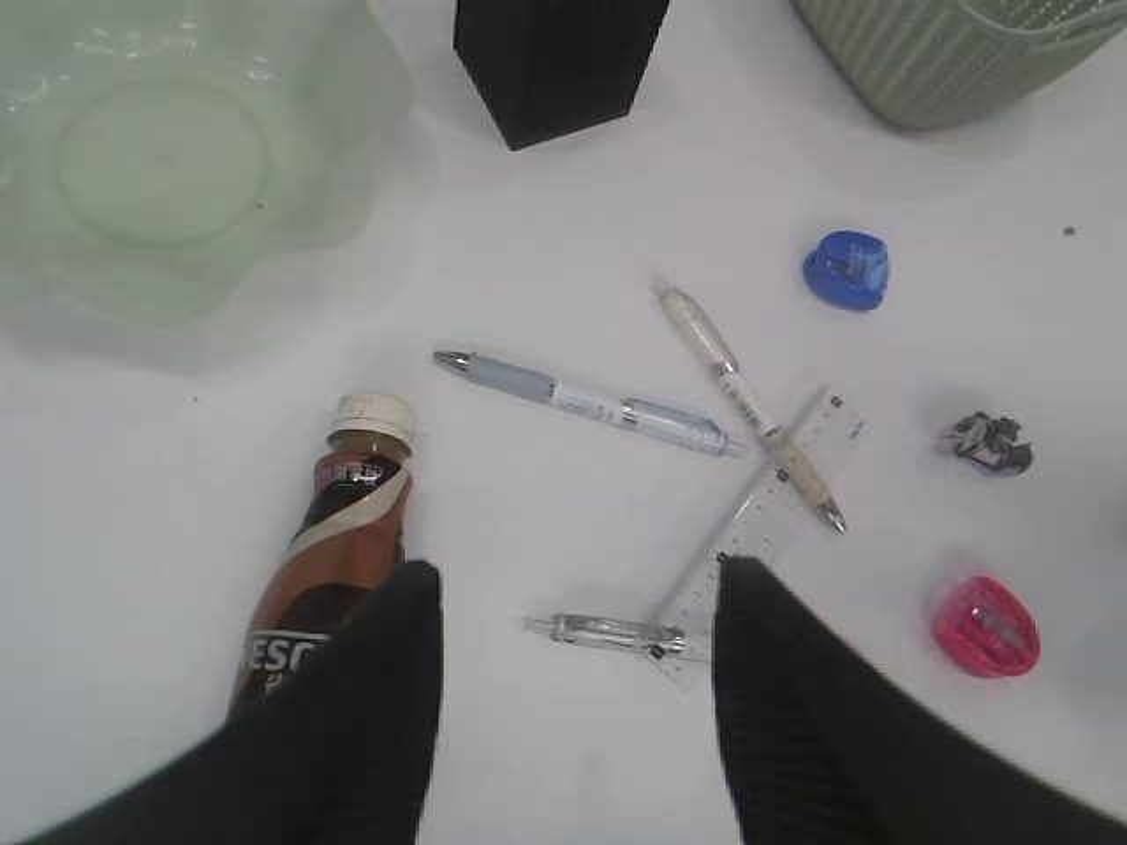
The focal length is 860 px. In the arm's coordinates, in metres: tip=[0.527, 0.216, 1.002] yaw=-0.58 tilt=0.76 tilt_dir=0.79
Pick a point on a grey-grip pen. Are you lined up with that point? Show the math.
Grey-grip pen: at (675, 426)
Spot straight below the gripper: (452, 693)
Error right in the image ≈ 0.093 m
Error up in the image ≈ 0.117 m
Image right, in the arm's axes = (cos(yaw), sin(yaw)) = (cos(-0.58), sin(-0.58)) = (0.836, -0.548)
Image up, in the arm's axes = (-sin(yaw), cos(yaw)) = (0.548, 0.836)
Move = error right × image right + error up × image up = 0.093 × (0.836, -0.548) + 0.117 × (0.548, 0.836) = (0.142, 0.047) m
New position = tip + move = (0.527, 0.216) + (0.142, 0.047) = (0.669, 0.263) m
Length of the move = √(0.142² + 0.047²) = 0.150 m
Lined up (within 0.02 m)? 0.150 ≥ 0.02, so no
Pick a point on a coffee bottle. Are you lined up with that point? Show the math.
Coffee bottle: at (346, 550)
Spot straight below the gripper: (452, 693)
Error right in the image ≈ -0.044 m
Error up in the image ≈ 0.045 m
Image right, in the arm's axes = (cos(yaw), sin(yaw)) = (cos(-0.58), sin(-0.58)) = (0.836, -0.548)
Image up, in the arm's axes = (-sin(yaw), cos(yaw)) = (0.548, 0.836)
Move = error right × image right + error up × image up = -0.044 × (0.836, -0.548) + 0.045 × (0.548, 0.836) = (-0.012, 0.062) m
New position = tip + move = (0.527, 0.216) + (-0.012, 0.062) = (0.515, 0.278) m
Length of the move = √((-0.012)² + 0.062²) = 0.063 m
Lined up (within 0.02 m)? 0.063 ≥ 0.02, so no
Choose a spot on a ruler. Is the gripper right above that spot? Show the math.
Ruler: at (768, 514)
Spot straight below the gripper: (452, 693)
Error right in the image ≈ 0.134 m
Error up in the image ≈ 0.078 m
Image right, in the arm's axes = (cos(yaw), sin(yaw)) = (cos(-0.58), sin(-0.58)) = (0.836, -0.548)
Image up, in the arm's axes = (-sin(yaw), cos(yaw)) = (0.548, 0.836)
Move = error right × image right + error up × image up = 0.134 × (0.836, -0.548) + 0.078 × (0.548, 0.836) = (0.155, -0.008) m
New position = tip + move = (0.527, 0.216) + (0.155, -0.008) = (0.682, 0.208) m
Length of the move = √(0.155² + (-0.008)²) = 0.155 m
Lined up (within 0.02 m)? 0.155 ≥ 0.02, so no
